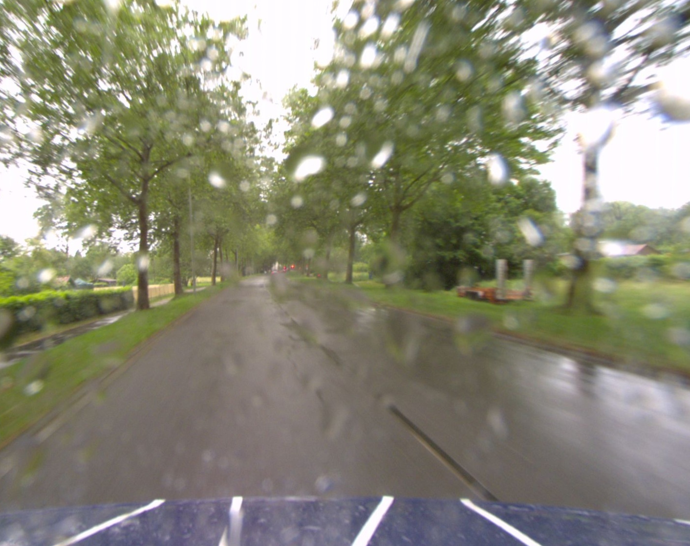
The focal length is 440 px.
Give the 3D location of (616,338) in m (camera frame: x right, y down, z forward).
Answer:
(4.51, 1.17, 9.24)

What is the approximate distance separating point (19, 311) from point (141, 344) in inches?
554

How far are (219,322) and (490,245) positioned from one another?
28617 millimetres

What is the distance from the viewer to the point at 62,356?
7.99m

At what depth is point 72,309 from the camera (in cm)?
2384

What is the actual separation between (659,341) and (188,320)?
1207cm

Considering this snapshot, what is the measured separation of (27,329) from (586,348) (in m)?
22.1

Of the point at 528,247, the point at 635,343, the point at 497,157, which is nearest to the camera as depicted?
the point at 635,343

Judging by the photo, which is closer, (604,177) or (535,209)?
(604,177)

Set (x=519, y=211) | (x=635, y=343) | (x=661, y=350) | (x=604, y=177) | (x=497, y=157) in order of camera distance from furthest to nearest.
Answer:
(x=519, y=211), (x=497, y=157), (x=604, y=177), (x=635, y=343), (x=661, y=350)

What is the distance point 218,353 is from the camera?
28.8 ft

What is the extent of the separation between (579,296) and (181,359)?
34.9 feet

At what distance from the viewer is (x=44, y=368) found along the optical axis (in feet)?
23.1

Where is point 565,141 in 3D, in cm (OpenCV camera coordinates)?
(732, -463, 1816)

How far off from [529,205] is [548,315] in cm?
3457

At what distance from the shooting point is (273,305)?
791 inches

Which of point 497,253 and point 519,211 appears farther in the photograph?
point 519,211

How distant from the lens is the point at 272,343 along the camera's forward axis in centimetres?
997

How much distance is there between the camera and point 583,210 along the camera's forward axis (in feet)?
43.8

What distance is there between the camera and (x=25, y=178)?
43.3ft

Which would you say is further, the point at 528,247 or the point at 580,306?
the point at 528,247

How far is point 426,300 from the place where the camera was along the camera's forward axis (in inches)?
716

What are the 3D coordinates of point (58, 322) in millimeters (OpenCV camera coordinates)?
(-16276, 2819, 22037)
